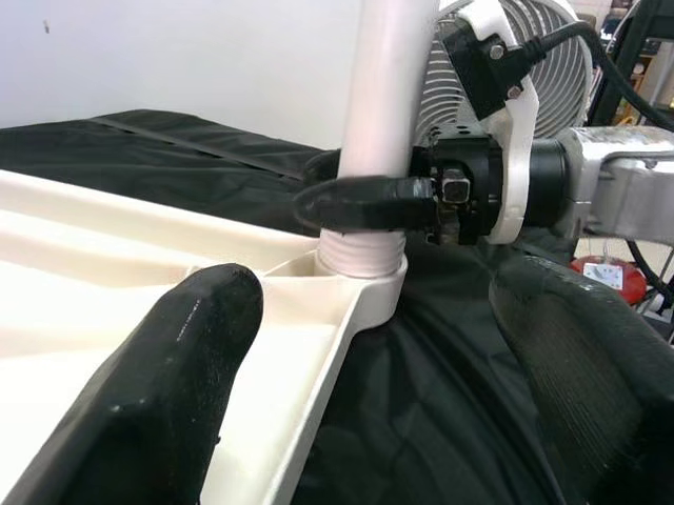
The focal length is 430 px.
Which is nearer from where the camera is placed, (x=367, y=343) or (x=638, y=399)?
(x=638, y=399)

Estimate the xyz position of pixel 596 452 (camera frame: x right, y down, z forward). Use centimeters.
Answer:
(3.8, 3.0, 6.4)

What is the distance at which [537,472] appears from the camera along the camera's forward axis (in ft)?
0.583

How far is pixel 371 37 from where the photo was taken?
0.668 ft

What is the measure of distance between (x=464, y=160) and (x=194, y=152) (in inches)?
13.57

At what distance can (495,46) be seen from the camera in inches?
7.40

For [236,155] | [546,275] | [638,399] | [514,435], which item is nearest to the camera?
[638,399]

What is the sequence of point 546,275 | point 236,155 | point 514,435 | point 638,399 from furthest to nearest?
point 236,155 > point 514,435 > point 546,275 > point 638,399

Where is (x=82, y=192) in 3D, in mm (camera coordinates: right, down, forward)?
(-153, -36, 252)

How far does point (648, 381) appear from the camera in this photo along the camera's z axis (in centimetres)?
5.7

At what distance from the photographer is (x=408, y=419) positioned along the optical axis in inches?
7.37

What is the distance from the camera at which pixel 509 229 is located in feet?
0.725

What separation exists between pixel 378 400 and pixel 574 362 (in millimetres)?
135

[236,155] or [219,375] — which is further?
[236,155]

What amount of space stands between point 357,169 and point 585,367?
0.171 metres

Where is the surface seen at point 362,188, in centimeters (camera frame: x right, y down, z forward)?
(1.0, -3.1, 21.4)

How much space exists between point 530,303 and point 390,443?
116 mm

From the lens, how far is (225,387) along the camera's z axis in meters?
0.080

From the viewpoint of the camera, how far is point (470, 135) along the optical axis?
8.81 inches

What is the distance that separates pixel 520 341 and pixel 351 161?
6.14 inches

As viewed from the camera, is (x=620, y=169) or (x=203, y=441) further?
(x=620, y=169)

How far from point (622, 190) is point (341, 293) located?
0.486 feet

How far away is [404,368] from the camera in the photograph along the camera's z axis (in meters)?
0.212
